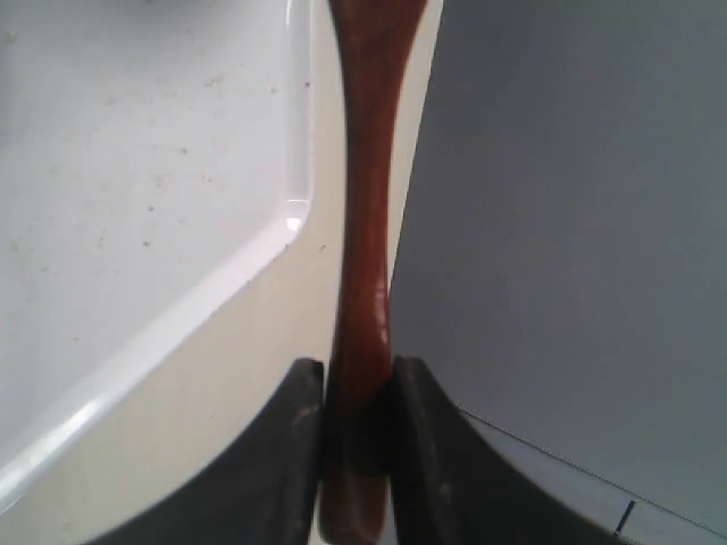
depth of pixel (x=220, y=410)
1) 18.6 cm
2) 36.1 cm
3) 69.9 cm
2)
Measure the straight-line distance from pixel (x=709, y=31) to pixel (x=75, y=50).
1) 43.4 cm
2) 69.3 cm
2)
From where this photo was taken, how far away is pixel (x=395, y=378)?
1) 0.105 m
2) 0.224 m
1)
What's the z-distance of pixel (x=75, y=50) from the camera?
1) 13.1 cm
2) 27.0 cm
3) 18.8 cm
3)
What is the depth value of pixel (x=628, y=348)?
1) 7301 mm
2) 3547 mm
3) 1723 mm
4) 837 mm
4)
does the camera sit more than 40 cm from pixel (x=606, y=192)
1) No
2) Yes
2)
